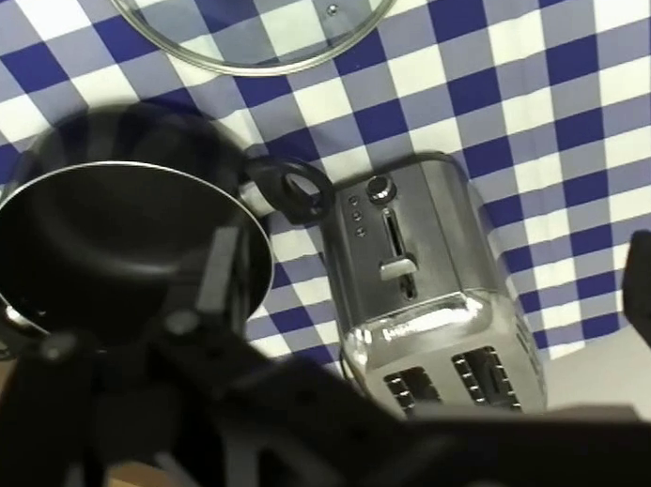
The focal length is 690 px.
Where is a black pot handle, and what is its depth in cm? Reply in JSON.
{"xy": [304, 207], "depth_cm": 55.4}
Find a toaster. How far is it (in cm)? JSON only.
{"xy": [438, 345], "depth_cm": 53.3}
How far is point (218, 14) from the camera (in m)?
0.547
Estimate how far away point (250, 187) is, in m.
0.570
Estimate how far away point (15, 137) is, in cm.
62.3
